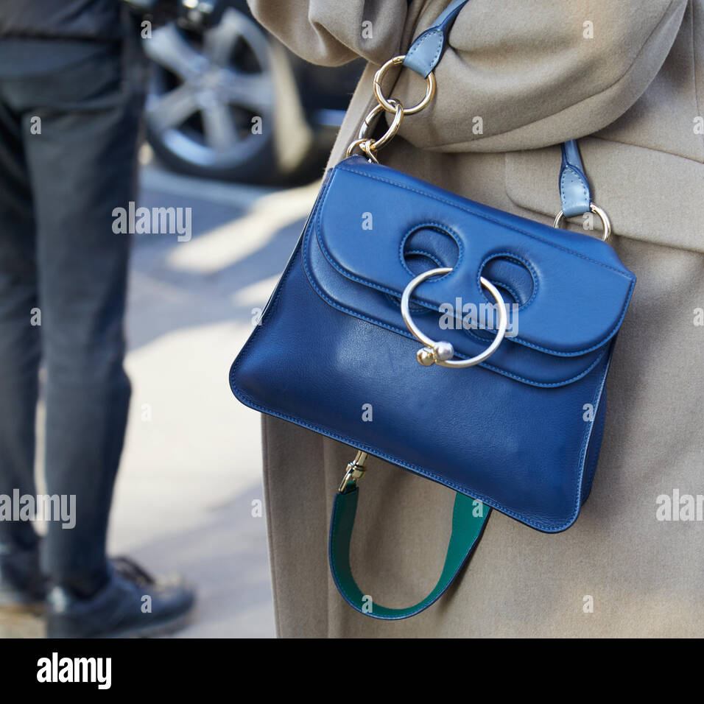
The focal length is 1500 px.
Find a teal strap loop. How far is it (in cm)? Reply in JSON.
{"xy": [453, 556], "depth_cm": 113.2}
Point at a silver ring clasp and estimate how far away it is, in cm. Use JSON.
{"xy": [442, 346], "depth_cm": 101.0}
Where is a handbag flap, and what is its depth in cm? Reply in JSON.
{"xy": [467, 244], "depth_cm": 102.6}
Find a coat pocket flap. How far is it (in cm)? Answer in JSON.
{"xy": [643, 195], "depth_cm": 107.9}
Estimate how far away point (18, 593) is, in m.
1.69
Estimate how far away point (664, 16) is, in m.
1.04
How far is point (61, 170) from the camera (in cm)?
151.0
